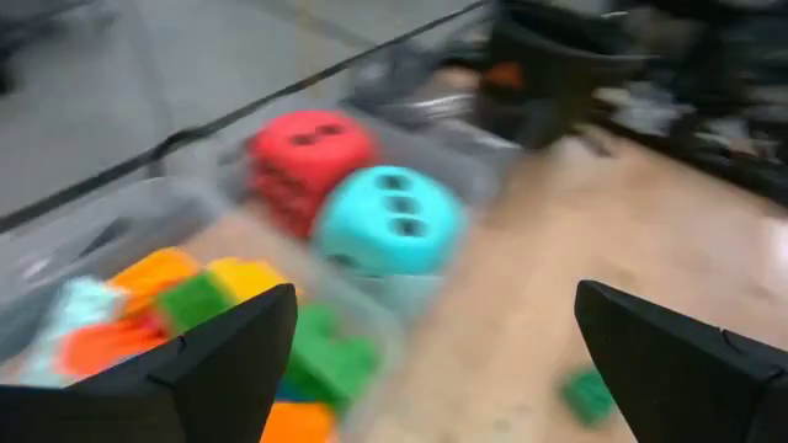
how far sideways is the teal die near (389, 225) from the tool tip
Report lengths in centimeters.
Should be 1.6 centimeters to the left.

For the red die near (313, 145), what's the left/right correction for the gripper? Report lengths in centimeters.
It comes to 7.4 centimeters to the left.

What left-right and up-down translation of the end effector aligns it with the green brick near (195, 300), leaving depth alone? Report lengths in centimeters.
Go 12.5 centimeters to the left and 6.2 centimeters down.

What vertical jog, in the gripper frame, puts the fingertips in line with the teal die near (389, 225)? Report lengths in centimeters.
The gripper's vertical error to the teal die near (389, 225), expressed in its own frame, is 3.2 centimeters down.

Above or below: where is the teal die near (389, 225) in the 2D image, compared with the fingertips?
The teal die near (389, 225) appears above the fingertips in the 2D image.

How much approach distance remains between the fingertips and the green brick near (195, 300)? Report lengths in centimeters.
10.0 centimeters forward.

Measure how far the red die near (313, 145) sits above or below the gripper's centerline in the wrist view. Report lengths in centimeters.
Shift 0.9 centimeters up to line up.

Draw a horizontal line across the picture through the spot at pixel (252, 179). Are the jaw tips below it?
Yes.

